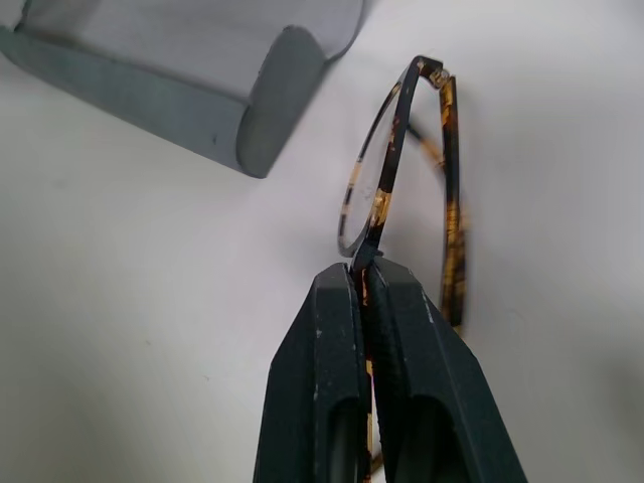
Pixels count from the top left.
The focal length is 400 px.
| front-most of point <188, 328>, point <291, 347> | Point <291, 347> |
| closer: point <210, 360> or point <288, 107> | Point <210, 360> |
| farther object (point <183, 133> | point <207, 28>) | Point <207, 28> |
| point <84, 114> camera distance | 199 mm |
